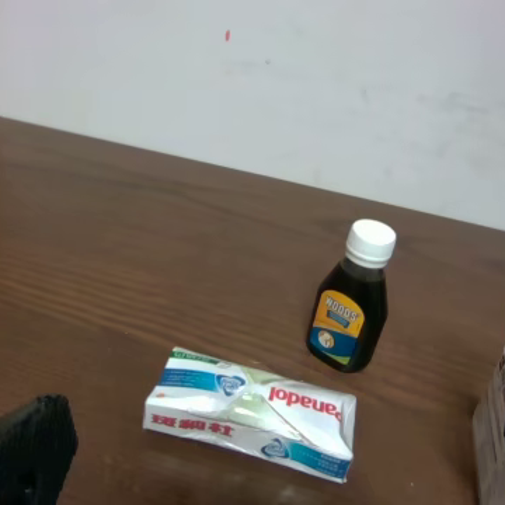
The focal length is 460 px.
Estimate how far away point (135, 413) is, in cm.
28.4
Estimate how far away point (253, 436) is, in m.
0.258
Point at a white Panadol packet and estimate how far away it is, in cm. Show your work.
Position in the image: (247, 413)
Edges: (156, 386), (352, 441)
Span in the image = √((352 - 156)² + (441 - 386)²) = 204 px
Physical span ≈ 11.7 cm
Depth = focal length × physical span / span in the image = 460 × 11.7 / 204 = 26.4 cm
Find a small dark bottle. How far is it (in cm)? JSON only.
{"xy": [354, 303], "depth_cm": 30.9}
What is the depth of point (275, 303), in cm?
39.9
